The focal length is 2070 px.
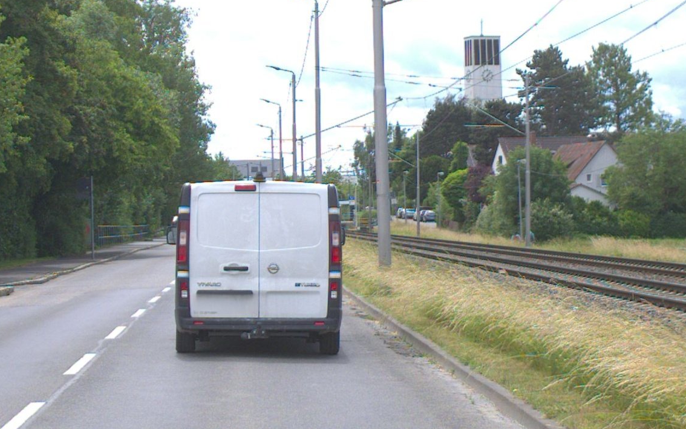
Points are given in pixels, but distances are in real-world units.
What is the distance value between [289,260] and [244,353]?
1.70 meters

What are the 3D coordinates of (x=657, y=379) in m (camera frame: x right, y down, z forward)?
(1.83, 0.96, 12.11)

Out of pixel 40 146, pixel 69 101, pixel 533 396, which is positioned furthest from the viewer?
pixel 69 101

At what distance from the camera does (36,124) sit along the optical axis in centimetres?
6342

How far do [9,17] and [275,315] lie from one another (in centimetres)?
3520

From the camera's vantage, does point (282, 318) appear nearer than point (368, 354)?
Yes

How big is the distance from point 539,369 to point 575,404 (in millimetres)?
3617

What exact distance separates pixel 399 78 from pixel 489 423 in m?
22.2

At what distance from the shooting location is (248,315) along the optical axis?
2185cm

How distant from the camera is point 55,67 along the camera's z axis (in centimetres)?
6641

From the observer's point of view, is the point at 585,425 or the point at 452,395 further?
the point at 452,395

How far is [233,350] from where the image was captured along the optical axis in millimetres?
23518

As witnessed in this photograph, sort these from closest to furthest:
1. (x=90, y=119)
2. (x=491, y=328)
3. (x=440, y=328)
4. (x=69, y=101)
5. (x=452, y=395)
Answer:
(x=452, y=395)
(x=491, y=328)
(x=440, y=328)
(x=69, y=101)
(x=90, y=119)

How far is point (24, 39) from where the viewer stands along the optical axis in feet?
210

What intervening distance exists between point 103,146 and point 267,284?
54132mm

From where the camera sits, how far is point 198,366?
21.2m

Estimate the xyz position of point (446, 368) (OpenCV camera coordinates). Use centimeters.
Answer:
(107, 159, 2149)

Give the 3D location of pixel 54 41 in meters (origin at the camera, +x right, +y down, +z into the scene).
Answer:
(-8.99, -5.37, 64.57)

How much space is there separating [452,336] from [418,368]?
10.7 feet

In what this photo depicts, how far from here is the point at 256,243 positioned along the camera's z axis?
21.9m

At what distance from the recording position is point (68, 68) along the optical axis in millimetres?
66862

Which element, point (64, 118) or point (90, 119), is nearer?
point (64, 118)

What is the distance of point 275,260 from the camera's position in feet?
71.6
